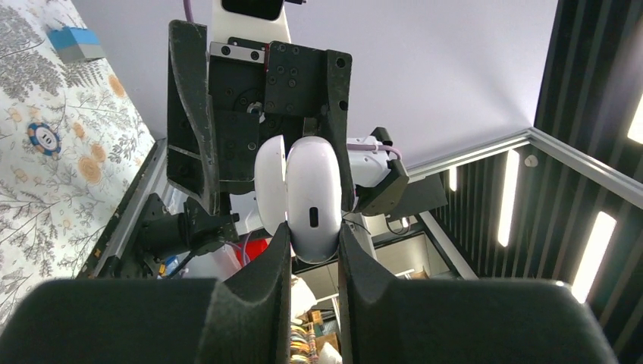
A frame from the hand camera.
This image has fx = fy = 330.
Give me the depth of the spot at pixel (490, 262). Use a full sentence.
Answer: The distance between the lens and the spot at pixel (490, 262) is 4.01 metres.
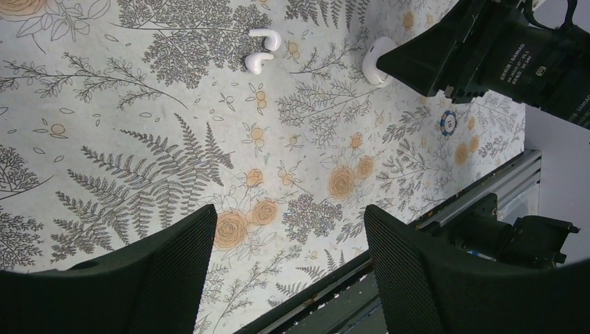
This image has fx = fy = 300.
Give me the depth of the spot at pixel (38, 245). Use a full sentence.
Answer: The distance between the lens and the spot at pixel (38, 245) is 0.22 metres.
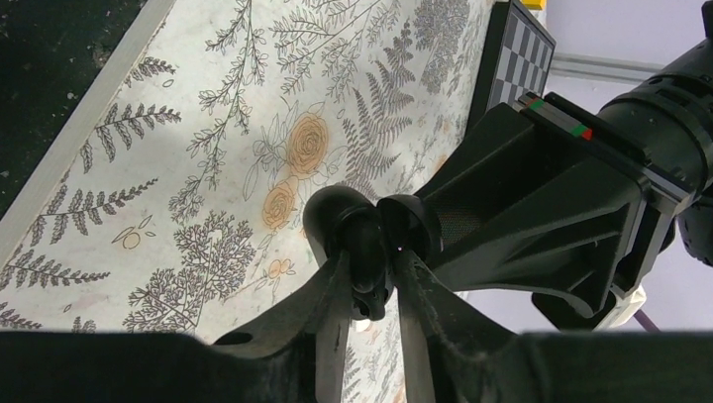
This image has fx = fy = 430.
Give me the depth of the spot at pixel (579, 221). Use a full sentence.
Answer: The distance between the lens and the spot at pixel (579, 221) is 0.14 metres.
